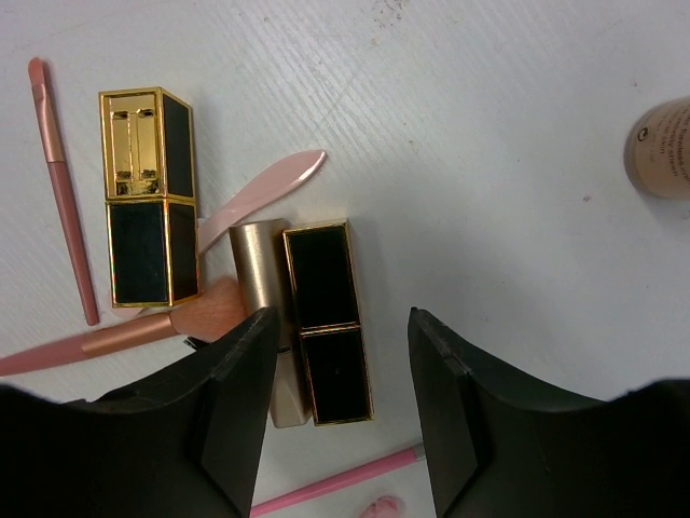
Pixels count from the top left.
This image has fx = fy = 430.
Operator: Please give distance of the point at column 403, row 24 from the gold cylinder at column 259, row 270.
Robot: 10.3 cm
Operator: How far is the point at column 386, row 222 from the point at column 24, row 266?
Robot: 15.0 cm
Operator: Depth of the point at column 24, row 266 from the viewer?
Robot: 17.3 cm
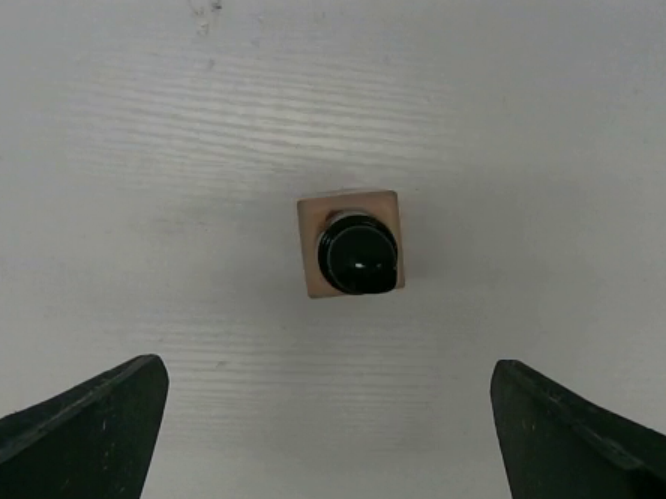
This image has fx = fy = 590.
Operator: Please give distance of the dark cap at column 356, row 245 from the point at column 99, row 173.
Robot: 13.7 cm
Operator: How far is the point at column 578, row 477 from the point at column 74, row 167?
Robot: 21.7 cm
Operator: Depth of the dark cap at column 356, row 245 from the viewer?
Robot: 14.9 cm
